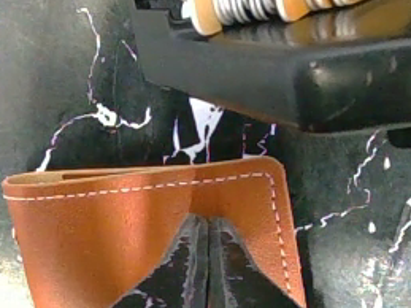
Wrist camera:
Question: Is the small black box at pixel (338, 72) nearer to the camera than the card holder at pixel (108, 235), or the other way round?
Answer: small black box

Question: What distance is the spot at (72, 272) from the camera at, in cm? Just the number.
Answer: 16.7

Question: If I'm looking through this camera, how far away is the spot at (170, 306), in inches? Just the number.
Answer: 3.6

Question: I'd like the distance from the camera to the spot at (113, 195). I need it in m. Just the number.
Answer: 0.155

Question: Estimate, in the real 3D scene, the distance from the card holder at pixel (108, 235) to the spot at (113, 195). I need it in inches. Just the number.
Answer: 0.4

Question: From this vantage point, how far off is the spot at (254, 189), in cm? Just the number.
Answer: 14.5

